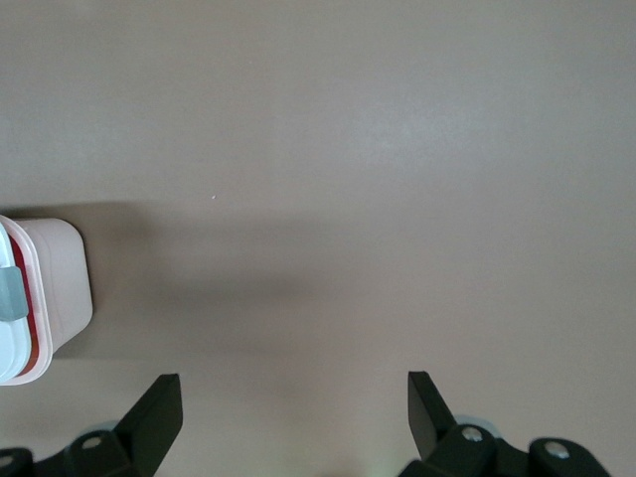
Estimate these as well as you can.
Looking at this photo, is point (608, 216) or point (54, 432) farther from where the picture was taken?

Point (54, 432)

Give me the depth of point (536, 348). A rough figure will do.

Approximately 61 cm

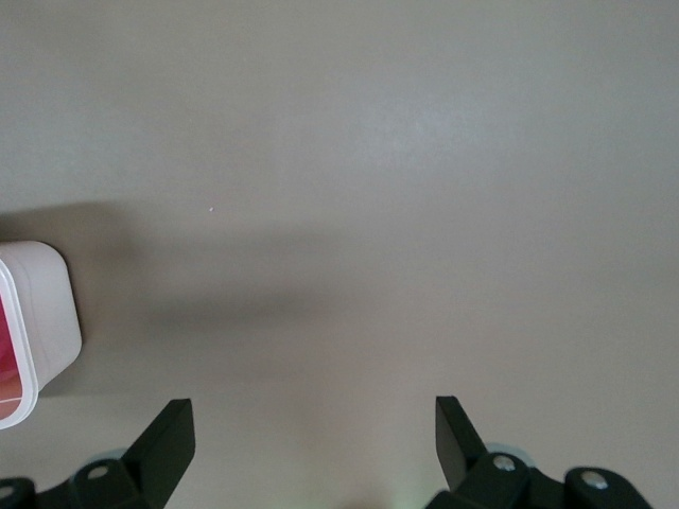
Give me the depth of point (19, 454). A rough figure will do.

Approximately 67 cm

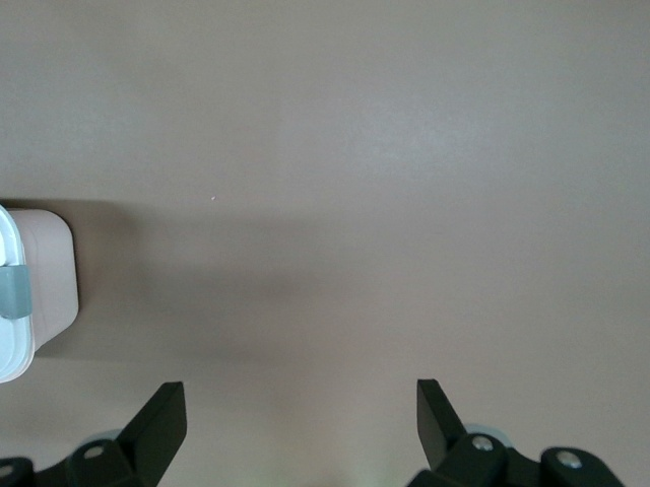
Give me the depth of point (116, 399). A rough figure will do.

Approximately 66 cm

